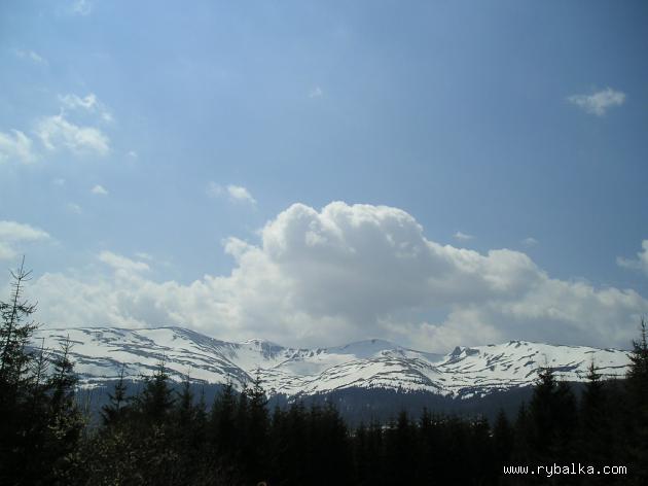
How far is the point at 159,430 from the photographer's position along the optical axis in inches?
1148

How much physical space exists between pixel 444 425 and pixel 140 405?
4424cm

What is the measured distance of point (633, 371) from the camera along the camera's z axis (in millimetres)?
32125

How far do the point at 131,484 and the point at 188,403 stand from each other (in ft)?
90.6

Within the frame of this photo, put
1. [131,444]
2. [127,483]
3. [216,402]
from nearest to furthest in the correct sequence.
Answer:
[127,483] < [131,444] < [216,402]

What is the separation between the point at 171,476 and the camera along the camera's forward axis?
2269 cm

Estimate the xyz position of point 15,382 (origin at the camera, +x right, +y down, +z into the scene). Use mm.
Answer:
(-13000, 5882, 19781)

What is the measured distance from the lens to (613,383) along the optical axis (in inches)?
1484

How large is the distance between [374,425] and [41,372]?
60.0m

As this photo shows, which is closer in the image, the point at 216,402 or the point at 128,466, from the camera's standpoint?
the point at 128,466

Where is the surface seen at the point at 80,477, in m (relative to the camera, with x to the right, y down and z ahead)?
(-11.38, 10.94, 21.92)

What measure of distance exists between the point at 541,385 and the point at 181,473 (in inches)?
1135

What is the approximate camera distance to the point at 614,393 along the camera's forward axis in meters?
37.4

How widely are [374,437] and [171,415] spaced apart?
33833 mm

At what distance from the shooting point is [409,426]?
196 ft

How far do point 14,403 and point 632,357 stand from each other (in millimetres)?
37473

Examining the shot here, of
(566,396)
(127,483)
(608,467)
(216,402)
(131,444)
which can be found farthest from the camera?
(216,402)

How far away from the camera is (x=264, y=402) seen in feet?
151

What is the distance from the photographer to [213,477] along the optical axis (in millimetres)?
25297

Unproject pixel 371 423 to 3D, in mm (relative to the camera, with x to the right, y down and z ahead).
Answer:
(7742, 29220, 75875)

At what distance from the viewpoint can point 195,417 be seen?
1829 inches

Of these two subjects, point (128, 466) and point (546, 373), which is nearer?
point (128, 466)

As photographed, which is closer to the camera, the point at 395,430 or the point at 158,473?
the point at 158,473
